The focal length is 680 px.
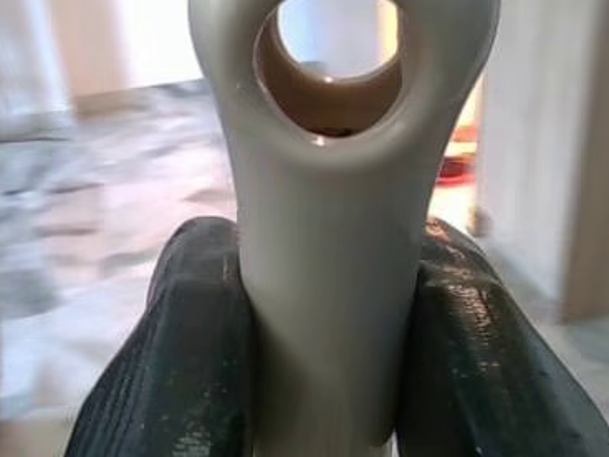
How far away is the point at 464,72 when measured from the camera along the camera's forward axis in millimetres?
65

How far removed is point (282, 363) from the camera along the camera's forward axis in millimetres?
77

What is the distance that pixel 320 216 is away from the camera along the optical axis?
66 mm

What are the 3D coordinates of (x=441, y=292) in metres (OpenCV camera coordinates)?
(0.015, 0.007, 0.078)

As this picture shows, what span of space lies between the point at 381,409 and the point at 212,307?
0.094ft

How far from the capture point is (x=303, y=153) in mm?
65

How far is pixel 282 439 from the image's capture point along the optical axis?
83 mm

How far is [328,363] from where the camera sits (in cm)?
7.5

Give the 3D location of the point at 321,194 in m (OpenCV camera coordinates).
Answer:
(0.002, -0.003, 0.065)

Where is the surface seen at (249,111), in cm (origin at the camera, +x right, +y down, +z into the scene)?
(-0.5, -1.1, 6.3)

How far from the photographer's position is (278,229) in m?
0.068

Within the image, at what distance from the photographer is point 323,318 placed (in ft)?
0.237

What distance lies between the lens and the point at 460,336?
0.228ft

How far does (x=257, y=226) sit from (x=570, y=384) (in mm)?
35
